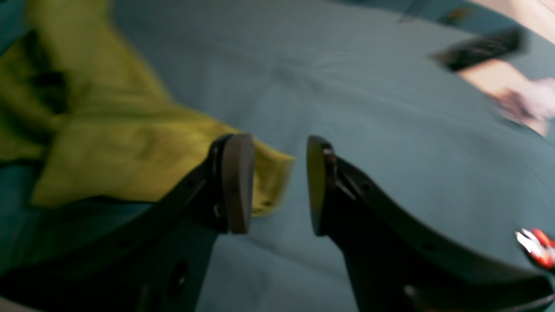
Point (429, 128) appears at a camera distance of 0.293 m.
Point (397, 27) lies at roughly 0.354 m from the camera.
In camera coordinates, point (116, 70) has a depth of 0.269 m.
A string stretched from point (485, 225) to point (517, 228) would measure 0.036 m.
